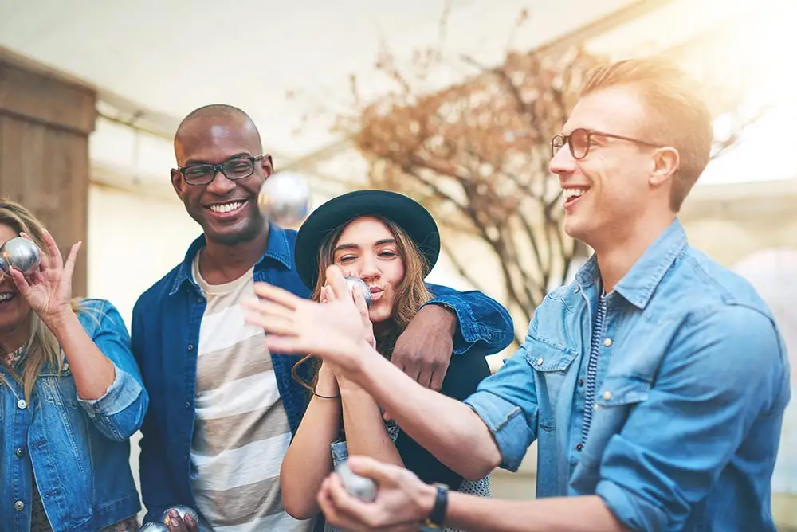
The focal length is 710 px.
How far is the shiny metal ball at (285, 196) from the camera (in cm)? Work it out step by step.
Opposite edges: (284, 171), (285, 228)
Actual span ≈ 14.6 cm
Span in the image = √((285 - 284)² + (228 - 171)²) = 57 px
Depth = focal length × actual span / span in the image = 710 × 14.6 / 57 = 181.9 cm
